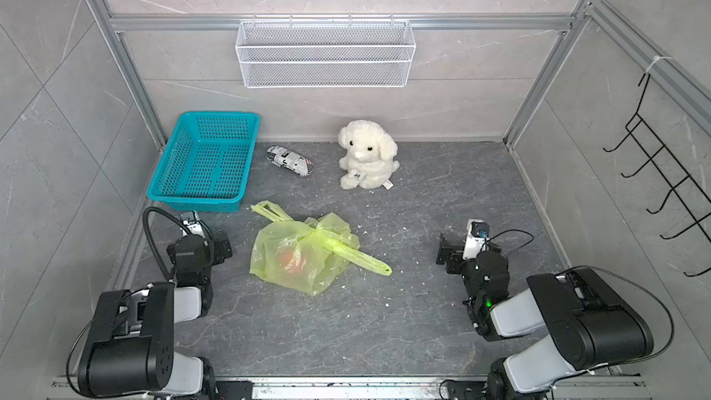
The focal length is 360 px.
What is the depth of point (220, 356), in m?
0.816
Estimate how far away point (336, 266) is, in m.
0.894
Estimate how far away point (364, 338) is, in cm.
83.5
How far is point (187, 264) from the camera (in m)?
0.718
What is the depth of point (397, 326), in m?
0.856
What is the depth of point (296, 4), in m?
0.911
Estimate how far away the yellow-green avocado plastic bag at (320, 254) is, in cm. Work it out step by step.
True size ≈ 32.4 cm
Edges: (253, 241), (387, 266)
Size in pixels = √((387 - 253)² + (266 - 241)²) = 136 px
Distance from the camera = focal length × true size / size in pixels = 360 × 32.4 / 136 = 85.8 cm
